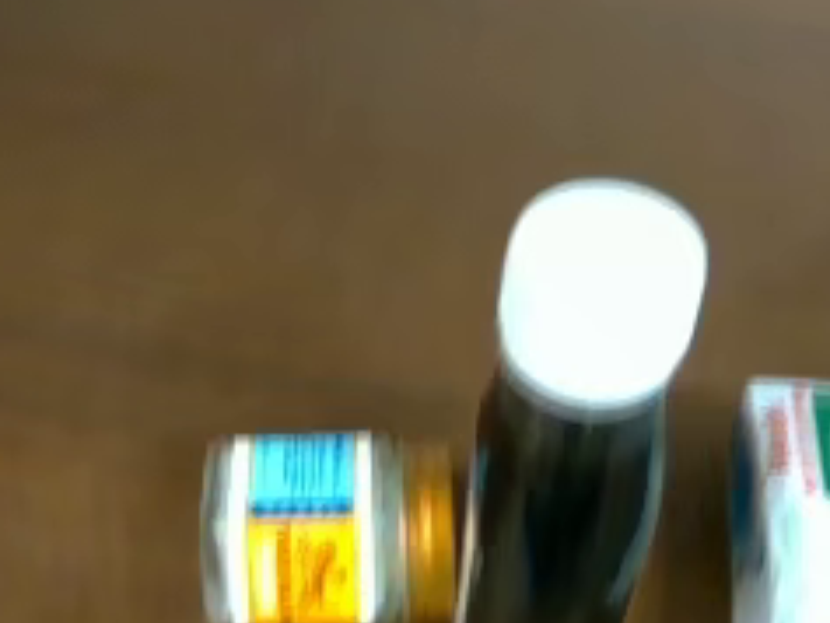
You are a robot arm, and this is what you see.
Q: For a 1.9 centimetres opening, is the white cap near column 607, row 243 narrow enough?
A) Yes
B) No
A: B
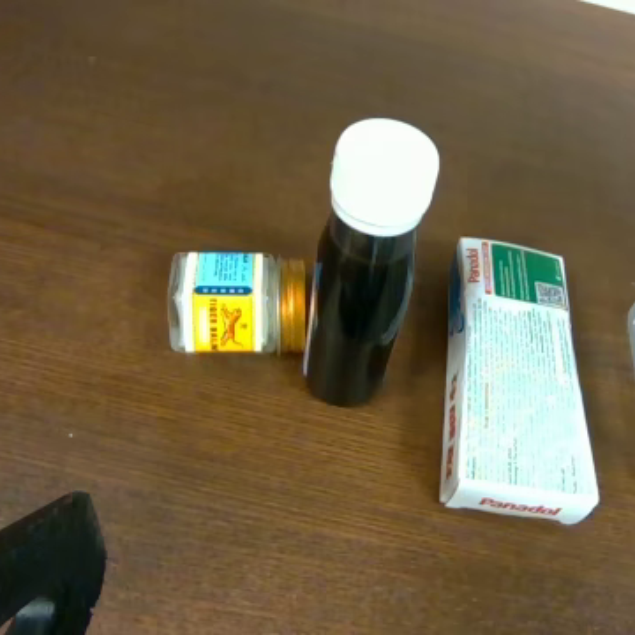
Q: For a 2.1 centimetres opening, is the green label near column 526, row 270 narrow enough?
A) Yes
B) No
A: B
